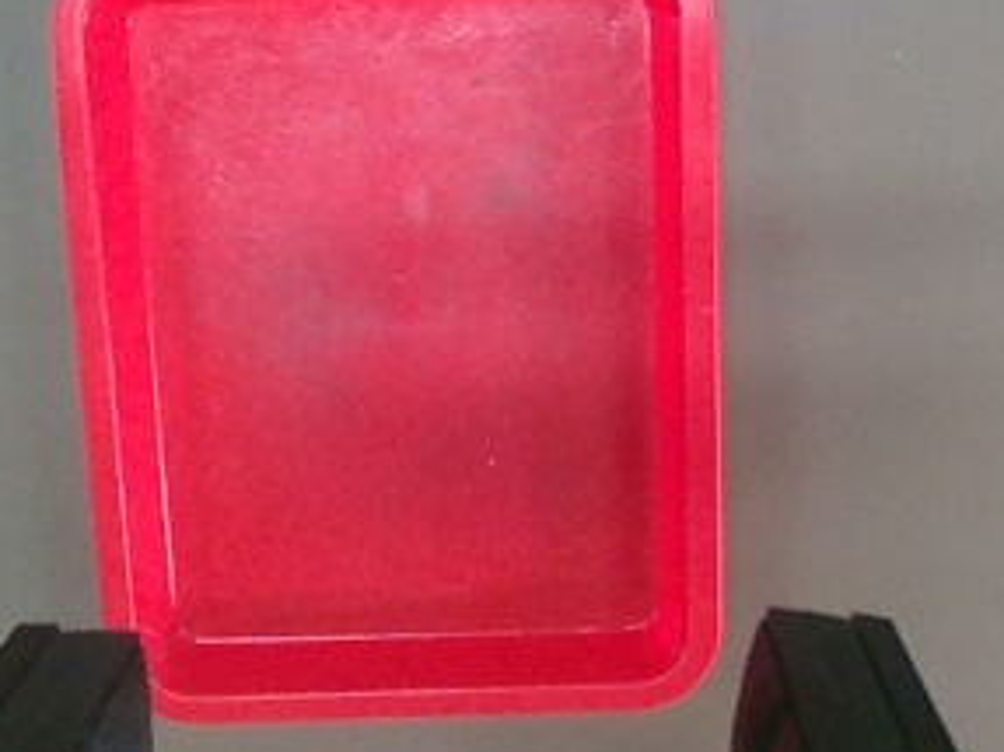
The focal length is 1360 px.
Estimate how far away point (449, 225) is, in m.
0.578
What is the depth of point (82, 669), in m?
0.203
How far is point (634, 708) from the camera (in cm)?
58.4
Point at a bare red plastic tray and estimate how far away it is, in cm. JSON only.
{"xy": [397, 176], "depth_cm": 57.4}
